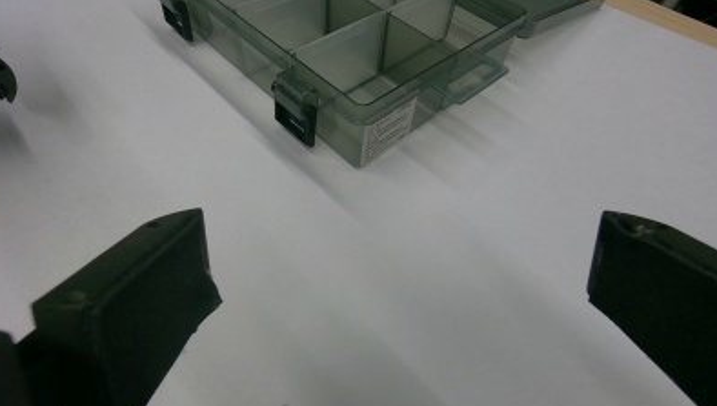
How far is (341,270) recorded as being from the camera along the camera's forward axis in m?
0.165

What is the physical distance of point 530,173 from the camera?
20.2cm

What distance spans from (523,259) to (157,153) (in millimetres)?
179

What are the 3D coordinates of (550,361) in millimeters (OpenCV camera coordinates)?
(73, 60, 148)

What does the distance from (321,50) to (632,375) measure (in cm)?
19.0

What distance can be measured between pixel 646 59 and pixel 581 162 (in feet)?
0.422

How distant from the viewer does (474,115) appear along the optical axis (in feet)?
0.736

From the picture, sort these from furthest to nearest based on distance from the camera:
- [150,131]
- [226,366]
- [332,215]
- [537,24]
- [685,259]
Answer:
[537,24] > [150,131] > [332,215] > [226,366] > [685,259]

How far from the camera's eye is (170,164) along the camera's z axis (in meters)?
0.192

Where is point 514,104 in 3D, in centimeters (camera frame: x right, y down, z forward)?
(9.2, -5.8, 23.2)

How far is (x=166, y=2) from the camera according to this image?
231 millimetres

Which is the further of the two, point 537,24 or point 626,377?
point 537,24

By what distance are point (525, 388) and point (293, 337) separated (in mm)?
86

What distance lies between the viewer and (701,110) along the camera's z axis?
24.0 centimetres

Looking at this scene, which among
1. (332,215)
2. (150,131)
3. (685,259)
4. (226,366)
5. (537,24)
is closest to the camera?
(685,259)

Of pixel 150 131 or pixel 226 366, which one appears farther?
pixel 150 131

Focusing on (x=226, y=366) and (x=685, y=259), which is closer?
(x=685, y=259)

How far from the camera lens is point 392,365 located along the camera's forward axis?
144 mm

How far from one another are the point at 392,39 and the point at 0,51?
0.745 ft

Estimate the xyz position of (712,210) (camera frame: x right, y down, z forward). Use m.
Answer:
(0.179, 0.004, 0.195)

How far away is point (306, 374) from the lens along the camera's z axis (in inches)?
5.55

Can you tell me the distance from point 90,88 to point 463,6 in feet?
0.729

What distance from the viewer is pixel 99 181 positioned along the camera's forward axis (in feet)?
0.602
